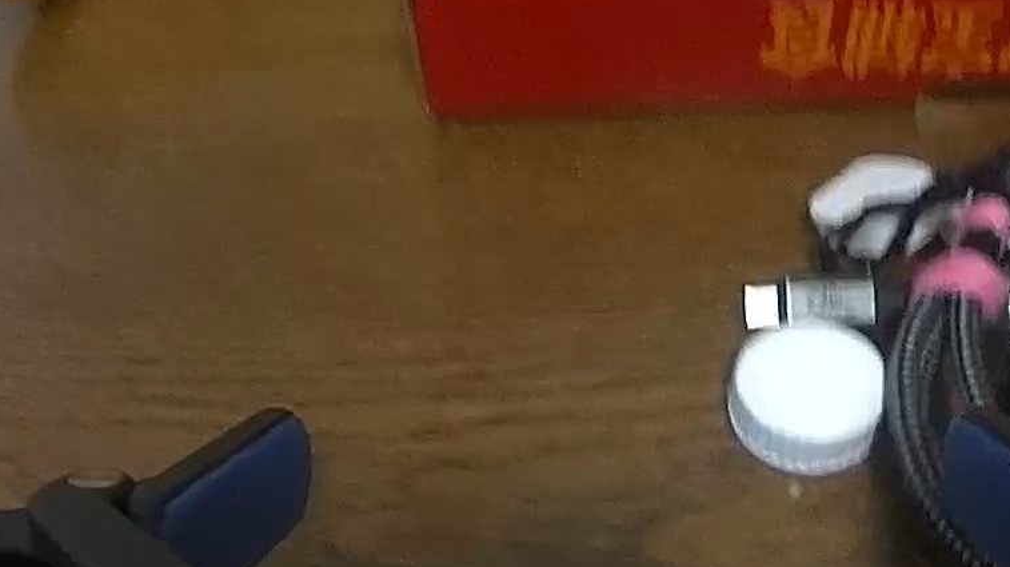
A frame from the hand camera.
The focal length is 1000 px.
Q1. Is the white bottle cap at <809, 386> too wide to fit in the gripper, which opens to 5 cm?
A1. No

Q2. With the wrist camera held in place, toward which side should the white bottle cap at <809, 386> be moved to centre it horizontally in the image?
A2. Left

